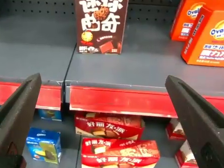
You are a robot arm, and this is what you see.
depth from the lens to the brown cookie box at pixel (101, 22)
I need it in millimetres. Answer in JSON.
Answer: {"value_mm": 279}
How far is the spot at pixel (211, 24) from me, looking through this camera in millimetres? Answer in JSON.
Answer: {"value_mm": 268}
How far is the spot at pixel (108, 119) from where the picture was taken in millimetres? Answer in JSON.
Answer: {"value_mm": 554}
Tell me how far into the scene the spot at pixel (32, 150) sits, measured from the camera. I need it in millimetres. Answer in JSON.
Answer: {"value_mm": 483}
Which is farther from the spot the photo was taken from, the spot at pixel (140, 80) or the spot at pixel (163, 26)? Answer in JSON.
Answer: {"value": "spot at pixel (163, 26)"}
